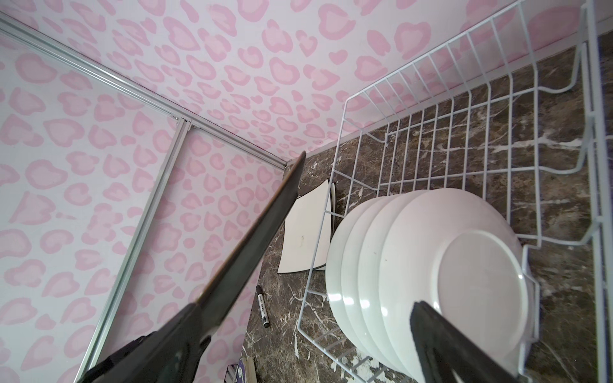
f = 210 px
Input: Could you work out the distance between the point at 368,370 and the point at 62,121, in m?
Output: approx. 0.921 m
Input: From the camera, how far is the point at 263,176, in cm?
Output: approx. 90.4 cm
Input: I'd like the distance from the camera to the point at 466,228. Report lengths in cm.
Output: approx. 21.0 cm
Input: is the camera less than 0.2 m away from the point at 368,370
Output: no
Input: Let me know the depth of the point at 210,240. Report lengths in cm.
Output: approx. 76.2 cm
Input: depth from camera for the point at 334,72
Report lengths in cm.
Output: approx. 46.5 cm
